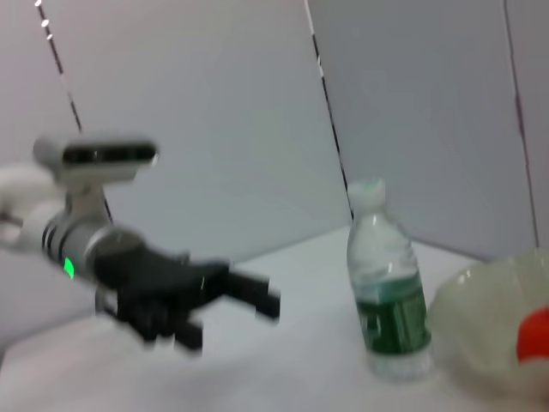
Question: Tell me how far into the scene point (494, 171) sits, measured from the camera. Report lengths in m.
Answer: 0.603 metres

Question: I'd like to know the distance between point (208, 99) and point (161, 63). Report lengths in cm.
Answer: 8.6 centimetres

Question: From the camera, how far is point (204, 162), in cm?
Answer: 84.1 centimetres

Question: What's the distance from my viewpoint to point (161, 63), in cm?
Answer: 79.4 centimetres

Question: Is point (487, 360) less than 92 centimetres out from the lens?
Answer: Yes

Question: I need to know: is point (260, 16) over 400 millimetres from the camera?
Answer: Yes

